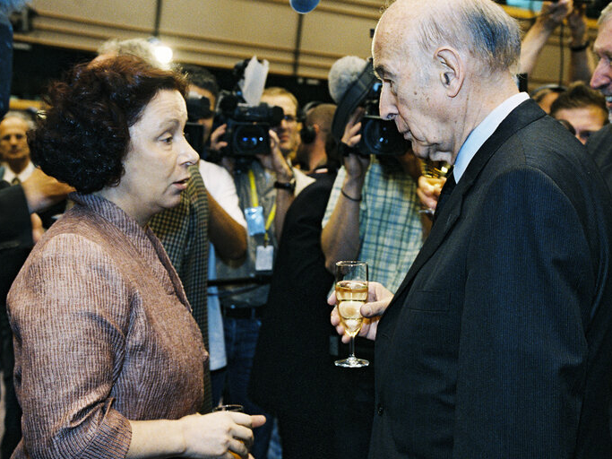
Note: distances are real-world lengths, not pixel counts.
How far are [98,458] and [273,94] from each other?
96.0 inches

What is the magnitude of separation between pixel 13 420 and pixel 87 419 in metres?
1.62

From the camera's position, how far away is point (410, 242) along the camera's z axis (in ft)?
7.16

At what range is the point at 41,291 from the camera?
3.88 feet

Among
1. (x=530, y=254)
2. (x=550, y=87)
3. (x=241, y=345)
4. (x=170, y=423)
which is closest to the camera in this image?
(x=530, y=254)

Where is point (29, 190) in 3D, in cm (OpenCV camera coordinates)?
(-89, -12, 199)

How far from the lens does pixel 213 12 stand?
3968 mm

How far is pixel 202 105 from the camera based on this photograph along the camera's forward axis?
2.16 meters

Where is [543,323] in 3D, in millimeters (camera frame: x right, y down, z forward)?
(362, 143, 966)

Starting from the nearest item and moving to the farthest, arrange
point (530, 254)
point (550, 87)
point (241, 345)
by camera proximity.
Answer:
1. point (530, 254)
2. point (241, 345)
3. point (550, 87)

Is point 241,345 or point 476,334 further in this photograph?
point 241,345

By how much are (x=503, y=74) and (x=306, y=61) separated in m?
3.56

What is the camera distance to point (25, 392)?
1156 millimetres

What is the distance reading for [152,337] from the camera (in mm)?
1297

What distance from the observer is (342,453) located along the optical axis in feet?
6.93

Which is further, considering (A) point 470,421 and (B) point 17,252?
(B) point 17,252

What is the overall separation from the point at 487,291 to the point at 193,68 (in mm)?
2051

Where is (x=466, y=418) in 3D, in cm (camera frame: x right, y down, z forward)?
(26, 30, 102)

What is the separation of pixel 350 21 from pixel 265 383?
2058 millimetres

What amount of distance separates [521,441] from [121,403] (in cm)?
77

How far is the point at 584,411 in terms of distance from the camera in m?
1.19

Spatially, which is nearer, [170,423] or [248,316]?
[170,423]

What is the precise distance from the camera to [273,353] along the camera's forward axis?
238 cm
